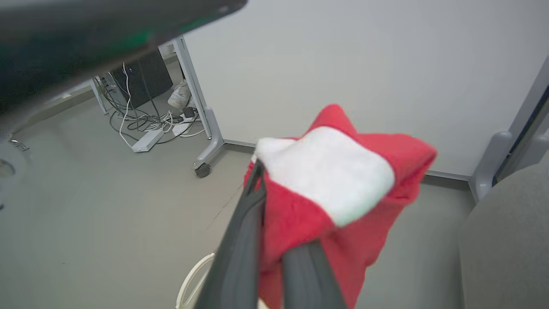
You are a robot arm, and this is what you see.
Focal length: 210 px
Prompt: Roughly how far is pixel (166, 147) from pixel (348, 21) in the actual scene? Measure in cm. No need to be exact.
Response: 103 centimeters

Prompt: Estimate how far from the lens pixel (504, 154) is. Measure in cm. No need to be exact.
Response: 53 centimeters

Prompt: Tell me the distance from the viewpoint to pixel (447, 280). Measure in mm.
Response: 474 millimeters

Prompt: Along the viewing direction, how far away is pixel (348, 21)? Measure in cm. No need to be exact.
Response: 50 centimeters

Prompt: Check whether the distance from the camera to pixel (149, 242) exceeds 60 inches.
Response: no

